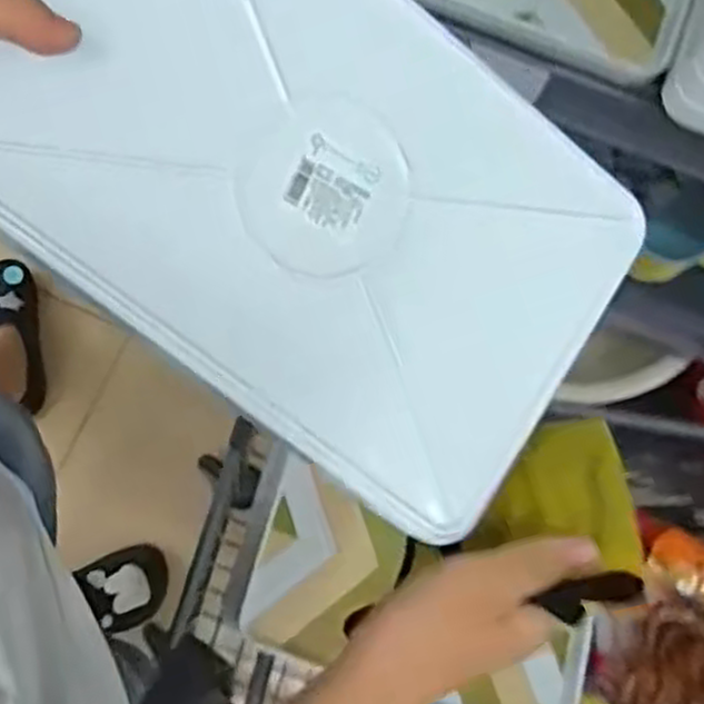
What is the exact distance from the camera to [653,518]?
0.88m

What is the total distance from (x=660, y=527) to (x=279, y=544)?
0.38m

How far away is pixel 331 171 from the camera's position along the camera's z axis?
35.5 centimetres

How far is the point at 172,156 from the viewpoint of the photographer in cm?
33.0

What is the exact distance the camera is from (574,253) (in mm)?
396

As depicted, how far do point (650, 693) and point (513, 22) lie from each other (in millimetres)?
572

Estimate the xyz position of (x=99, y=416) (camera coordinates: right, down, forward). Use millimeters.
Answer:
(-401, 100, 1264)

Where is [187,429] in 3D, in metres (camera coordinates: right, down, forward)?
(-0.259, 0.117, 1.263)

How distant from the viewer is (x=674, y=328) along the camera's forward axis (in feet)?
3.10

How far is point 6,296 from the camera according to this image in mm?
1228

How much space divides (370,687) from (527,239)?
0.20 meters

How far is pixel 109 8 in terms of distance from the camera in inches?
12.17

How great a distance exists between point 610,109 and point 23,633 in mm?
548

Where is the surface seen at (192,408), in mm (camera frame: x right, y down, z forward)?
(-253, 86, 1273)

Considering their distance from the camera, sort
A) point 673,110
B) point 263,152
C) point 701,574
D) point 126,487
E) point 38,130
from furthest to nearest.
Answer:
point 126,487, point 701,574, point 673,110, point 263,152, point 38,130

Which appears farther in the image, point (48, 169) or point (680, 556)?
point (680, 556)

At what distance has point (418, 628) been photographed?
371 millimetres

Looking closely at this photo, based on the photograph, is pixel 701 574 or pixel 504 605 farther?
pixel 701 574

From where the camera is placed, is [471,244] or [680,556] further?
[680,556]

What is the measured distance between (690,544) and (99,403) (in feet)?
2.69

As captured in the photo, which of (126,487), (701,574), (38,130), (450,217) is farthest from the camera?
(126,487)

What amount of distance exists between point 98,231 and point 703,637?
731 mm

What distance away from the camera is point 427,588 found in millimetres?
377
